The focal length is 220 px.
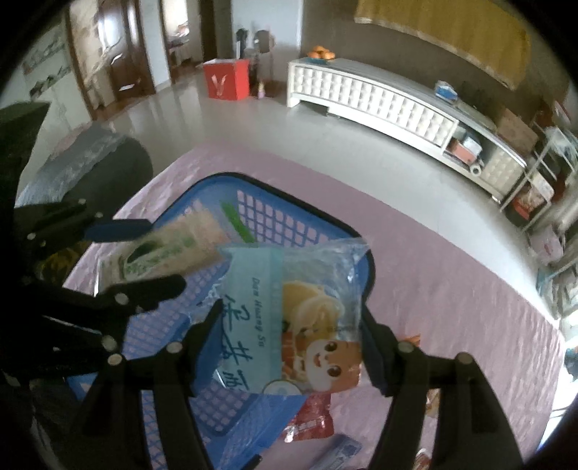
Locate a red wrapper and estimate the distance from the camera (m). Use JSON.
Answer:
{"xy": [311, 419], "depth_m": 0.184}

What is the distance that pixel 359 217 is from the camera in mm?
330

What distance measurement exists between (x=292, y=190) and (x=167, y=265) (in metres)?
0.266

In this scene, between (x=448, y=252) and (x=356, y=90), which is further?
(x=356, y=90)

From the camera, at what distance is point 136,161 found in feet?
1.703

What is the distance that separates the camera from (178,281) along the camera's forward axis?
0.397 ft

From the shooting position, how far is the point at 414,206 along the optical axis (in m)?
0.956

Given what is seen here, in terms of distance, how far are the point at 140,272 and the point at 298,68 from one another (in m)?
1.532

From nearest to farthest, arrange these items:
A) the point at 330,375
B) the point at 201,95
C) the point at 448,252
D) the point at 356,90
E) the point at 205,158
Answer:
the point at 330,375 < the point at 448,252 < the point at 205,158 < the point at 356,90 < the point at 201,95

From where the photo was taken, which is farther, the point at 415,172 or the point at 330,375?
the point at 415,172

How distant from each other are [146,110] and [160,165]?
45.08 inches

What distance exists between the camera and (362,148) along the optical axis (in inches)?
45.33

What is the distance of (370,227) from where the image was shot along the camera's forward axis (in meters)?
0.321

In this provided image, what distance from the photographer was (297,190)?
354 millimetres

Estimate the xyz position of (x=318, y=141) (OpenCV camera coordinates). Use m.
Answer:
(0.161, -0.595, 1.167)

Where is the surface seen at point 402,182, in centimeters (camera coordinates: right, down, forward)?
(59.5, -33.0, 103.3)

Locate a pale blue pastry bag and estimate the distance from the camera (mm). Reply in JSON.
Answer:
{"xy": [289, 318], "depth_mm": 93}

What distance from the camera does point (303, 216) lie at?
0.172 meters

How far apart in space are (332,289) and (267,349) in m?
0.040
